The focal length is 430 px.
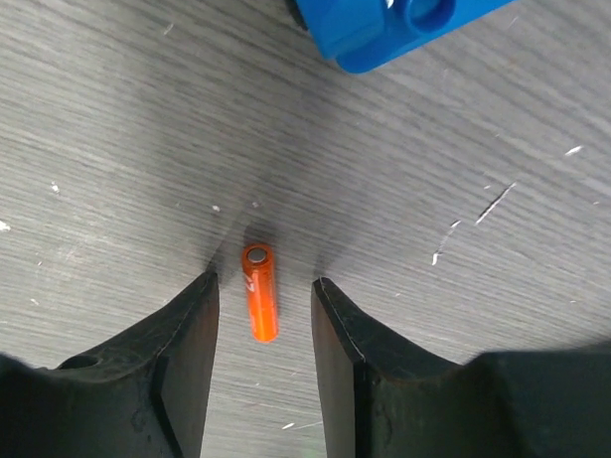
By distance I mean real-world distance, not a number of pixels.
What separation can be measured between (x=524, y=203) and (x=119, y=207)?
4.89 inches

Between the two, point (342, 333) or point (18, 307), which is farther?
point (18, 307)

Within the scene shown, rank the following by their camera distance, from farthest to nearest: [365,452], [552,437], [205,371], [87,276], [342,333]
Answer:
1. [87,276]
2. [205,371]
3. [342,333]
4. [365,452]
5. [552,437]

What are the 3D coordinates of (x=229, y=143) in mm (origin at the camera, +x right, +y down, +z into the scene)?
(-20, -22, 112)

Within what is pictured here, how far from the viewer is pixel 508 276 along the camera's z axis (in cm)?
16.6

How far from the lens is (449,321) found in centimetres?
18.3

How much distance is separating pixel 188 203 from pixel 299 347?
9.0 centimetres

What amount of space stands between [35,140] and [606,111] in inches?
5.90

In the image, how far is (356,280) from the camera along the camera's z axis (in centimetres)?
15.8

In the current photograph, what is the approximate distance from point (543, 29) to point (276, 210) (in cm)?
8.0

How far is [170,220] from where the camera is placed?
128 millimetres

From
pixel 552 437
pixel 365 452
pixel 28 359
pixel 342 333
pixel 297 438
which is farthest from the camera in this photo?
pixel 297 438

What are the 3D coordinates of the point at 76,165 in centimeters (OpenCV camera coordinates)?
(-6.2, -1.7, 11.1)

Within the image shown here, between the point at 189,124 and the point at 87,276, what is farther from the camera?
the point at 87,276

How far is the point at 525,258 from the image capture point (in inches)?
6.29

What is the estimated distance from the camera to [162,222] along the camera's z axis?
0.419 ft

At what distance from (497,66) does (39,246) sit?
0.139 metres

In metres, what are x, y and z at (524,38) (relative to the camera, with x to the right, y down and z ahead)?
(0.050, -0.044, 0.103)

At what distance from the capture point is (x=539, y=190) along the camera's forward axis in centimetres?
13.7

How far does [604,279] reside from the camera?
17.4 cm

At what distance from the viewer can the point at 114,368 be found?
63mm

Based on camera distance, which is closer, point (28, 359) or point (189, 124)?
point (189, 124)

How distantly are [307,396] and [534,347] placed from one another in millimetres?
110
